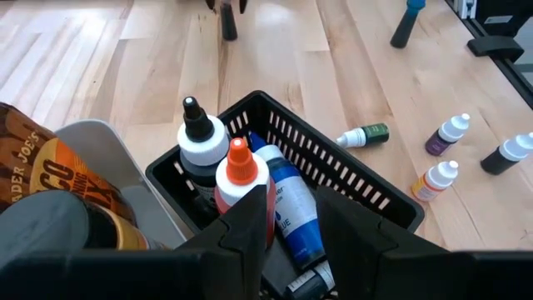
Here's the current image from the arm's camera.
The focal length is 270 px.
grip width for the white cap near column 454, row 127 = 16 millimetres
